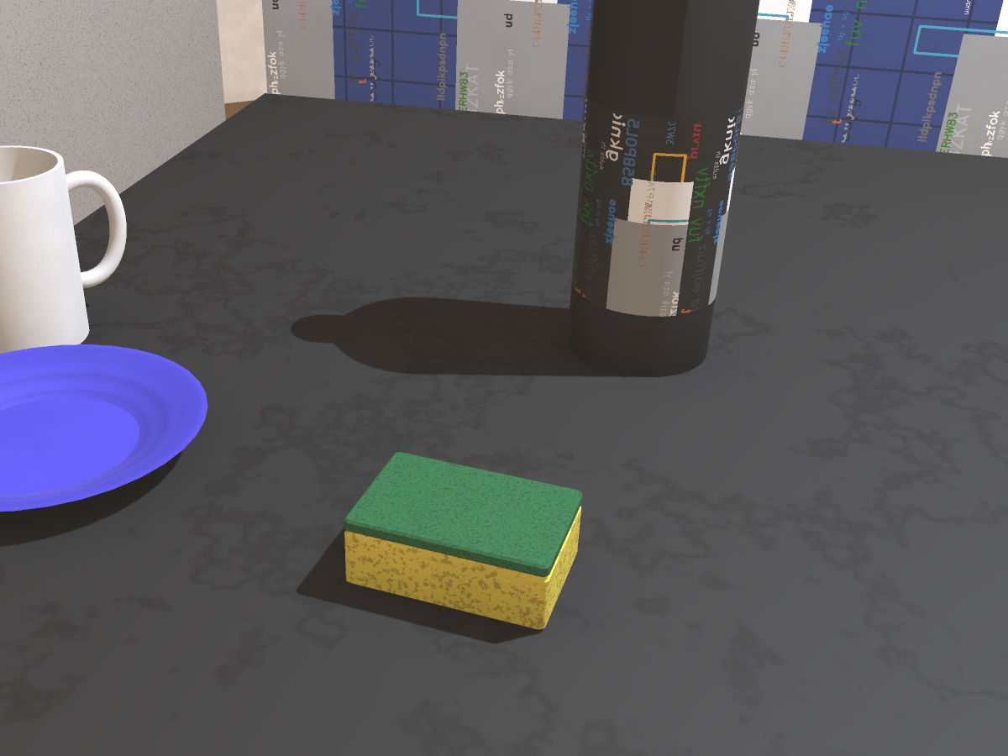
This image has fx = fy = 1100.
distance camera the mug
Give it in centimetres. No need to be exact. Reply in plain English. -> Maybe 62 cm.
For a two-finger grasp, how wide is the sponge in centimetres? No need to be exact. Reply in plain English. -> About 6 cm, judging by the image.
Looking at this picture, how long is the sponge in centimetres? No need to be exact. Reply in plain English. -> About 10 cm.
